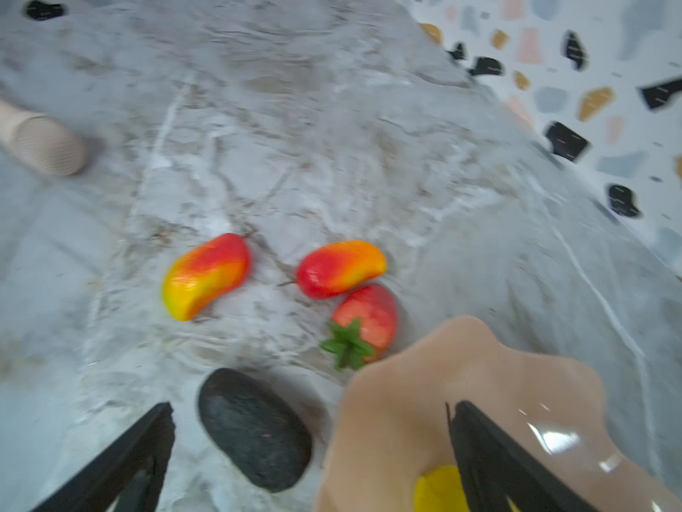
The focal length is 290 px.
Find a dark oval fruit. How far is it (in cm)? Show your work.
Pixel: (253, 425)
Endpoints: (207, 378), (300, 475)
Span in pixels = √((300 − 207)² + (475 − 378)²) = 134 px
Real span ≈ 9.0 cm
Depth = focal length × real span / span in pixels = 290 × 9.0 / 134 = 19.5 cm
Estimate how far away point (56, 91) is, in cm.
32.3
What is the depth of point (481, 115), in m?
0.393
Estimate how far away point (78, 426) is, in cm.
21.8
